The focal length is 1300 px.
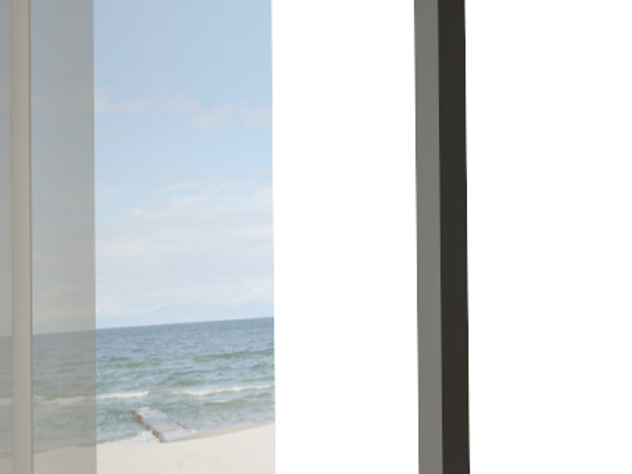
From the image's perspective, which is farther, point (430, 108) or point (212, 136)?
point (212, 136)

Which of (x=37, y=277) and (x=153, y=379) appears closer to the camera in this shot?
(x=37, y=277)

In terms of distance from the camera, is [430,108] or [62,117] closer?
[62,117]

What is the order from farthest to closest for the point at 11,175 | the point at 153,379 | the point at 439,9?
the point at 153,379
the point at 439,9
the point at 11,175

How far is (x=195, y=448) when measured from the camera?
13.5 metres

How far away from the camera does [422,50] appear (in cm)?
228

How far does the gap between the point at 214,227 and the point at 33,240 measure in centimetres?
1196

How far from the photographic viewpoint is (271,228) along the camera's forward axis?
1380 centimetres

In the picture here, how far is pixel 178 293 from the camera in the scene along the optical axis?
1339cm

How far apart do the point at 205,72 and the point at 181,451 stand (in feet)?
12.6

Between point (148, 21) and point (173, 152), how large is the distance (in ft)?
4.33

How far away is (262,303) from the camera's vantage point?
542 inches

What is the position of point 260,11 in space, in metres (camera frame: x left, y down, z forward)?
(0.57, -2.36, 13.74)

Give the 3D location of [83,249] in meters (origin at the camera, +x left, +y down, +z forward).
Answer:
(0.27, 0.01, 1.59)

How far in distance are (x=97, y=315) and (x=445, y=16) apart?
36.3 feet

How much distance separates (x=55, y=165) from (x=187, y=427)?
12037mm

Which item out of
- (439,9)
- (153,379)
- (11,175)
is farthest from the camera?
(153,379)

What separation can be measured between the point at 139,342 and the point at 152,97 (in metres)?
2.43

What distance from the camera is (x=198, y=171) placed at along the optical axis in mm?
13471

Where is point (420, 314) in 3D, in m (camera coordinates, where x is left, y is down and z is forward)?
(-0.18, 0.14, 2.29)

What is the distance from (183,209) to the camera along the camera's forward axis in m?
13.4

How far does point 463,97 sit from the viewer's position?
7.56ft

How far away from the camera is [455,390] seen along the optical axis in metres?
2.29
